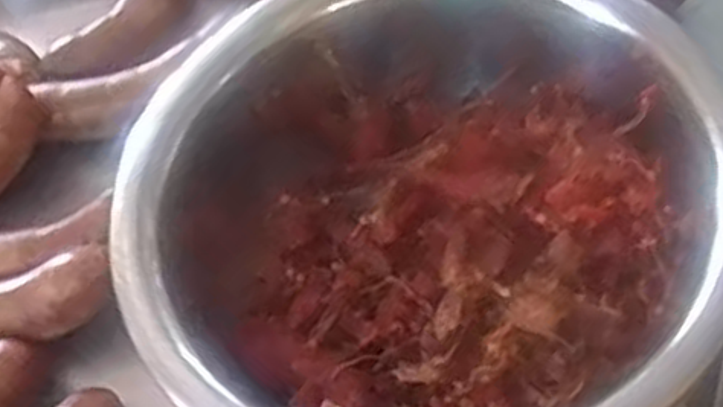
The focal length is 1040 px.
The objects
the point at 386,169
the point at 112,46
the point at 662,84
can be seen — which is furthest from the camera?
the point at 112,46

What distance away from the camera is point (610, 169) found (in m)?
0.519

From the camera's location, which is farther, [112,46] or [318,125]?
[112,46]

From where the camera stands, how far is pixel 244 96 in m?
0.567

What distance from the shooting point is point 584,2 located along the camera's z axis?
1.742 ft

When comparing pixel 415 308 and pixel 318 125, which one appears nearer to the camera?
pixel 415 308

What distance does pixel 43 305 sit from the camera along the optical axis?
556mm

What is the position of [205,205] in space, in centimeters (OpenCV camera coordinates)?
(-8.5, 0.1, 58.9)

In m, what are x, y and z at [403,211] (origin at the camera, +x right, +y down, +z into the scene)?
(0.022, 0.004, 0.538)

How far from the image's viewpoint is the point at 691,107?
1.611 feet

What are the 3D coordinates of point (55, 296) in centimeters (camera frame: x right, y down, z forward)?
(-15.5, 4.8, 55.5)

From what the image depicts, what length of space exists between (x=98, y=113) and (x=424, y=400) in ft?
0.912

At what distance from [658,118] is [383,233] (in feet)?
0.499

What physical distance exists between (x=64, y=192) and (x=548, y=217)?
32.4cm

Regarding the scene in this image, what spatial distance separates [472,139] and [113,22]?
244 mm

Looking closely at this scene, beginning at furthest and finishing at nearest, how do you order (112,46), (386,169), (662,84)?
(112,46) > (386,169) > (662,84)

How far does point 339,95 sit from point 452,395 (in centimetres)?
18.3

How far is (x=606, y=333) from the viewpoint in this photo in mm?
504

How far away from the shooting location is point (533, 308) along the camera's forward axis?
0.495m

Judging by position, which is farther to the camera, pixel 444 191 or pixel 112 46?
pixel 112 46

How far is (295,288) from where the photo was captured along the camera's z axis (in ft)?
1.811

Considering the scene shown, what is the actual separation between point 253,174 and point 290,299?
8.0 cm

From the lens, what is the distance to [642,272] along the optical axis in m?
0.504
